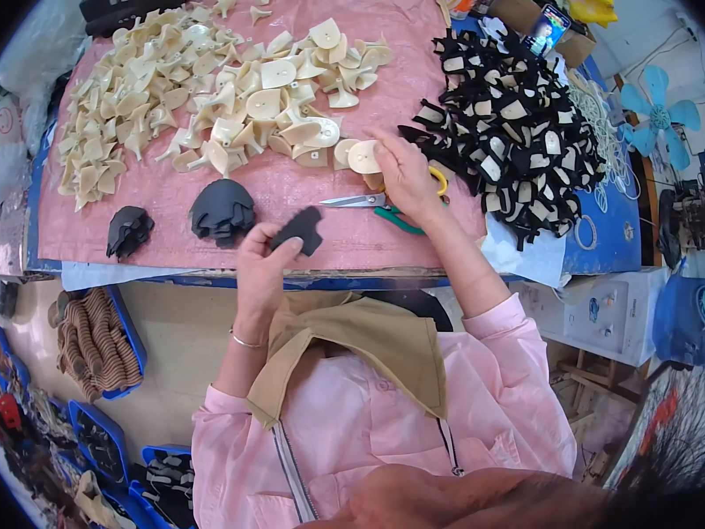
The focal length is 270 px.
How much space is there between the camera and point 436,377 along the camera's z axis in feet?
0.788

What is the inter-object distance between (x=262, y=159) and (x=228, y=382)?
331 mm

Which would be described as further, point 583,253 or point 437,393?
point 583,253

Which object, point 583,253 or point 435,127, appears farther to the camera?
point 583,253

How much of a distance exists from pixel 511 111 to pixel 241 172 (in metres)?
0.439

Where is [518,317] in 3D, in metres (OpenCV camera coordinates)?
(0.227, 0.073, 0.314)

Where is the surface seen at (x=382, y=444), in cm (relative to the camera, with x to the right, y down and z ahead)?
(2.4, 15.2, 19.1)

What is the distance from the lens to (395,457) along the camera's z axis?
7.01 inches

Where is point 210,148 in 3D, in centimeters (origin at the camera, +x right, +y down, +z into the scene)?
(-20.2, -16.4, 32.1)

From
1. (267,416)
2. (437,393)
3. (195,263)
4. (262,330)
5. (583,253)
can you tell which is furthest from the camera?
(583,253)

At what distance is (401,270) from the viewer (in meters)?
0.407

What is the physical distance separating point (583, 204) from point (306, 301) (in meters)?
0.642

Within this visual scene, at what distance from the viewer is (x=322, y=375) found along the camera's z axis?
250 millimetres

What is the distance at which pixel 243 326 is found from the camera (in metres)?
0.299

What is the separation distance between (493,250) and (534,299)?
0.707 m

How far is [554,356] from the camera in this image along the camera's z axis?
135.5 centimetres

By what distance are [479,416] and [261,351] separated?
26.5 centimetres

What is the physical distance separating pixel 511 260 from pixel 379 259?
240 mm

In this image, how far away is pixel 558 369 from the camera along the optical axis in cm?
114.6

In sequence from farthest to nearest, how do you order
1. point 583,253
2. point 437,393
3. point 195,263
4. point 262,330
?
point 583,253
point 195,263
point 262,330
point 437,393

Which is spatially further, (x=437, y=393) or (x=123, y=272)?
(x=123, y=272)

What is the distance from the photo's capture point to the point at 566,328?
730mm

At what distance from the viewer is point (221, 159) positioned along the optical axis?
0.317m
